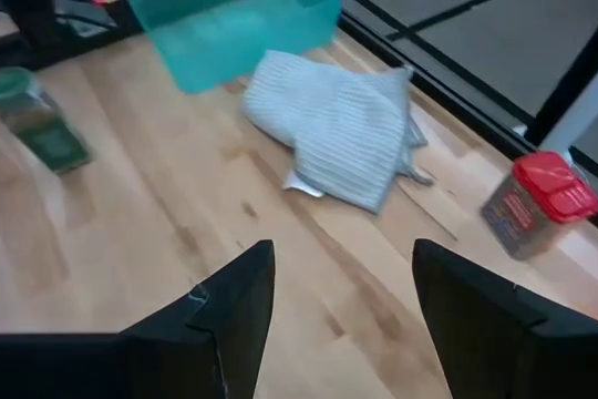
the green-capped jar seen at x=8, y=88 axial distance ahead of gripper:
23.6 cm
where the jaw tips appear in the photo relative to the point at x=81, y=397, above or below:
Above
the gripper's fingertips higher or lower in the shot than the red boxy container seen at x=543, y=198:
Lower
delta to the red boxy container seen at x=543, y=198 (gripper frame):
Right: 17.3 cm, down: 4.8 cm, forward: 17.8 cm
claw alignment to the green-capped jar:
Left: 29.1 cm, up: 3.6 cm
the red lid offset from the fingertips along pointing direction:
17.4 cm
